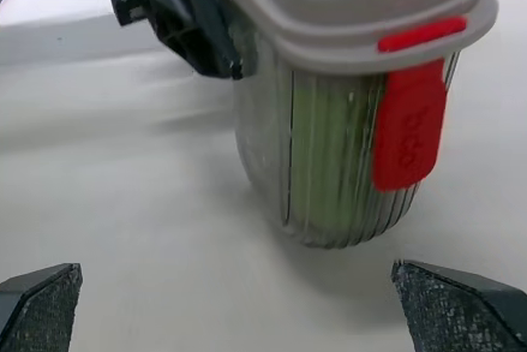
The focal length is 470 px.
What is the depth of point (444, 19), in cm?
11.4
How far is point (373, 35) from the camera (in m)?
0.113
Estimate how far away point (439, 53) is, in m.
0.113
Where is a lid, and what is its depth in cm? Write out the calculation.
Position in the image: (328, 30)
Opposite edges: (247, 15), (496, 15)
Size in the image = 496 - 247 = 249 px
Physical size ≈ 6.4 cm
Distance = focal length * physical size / size in the image = 470 * 6.4 / 249 = 12.1 cm
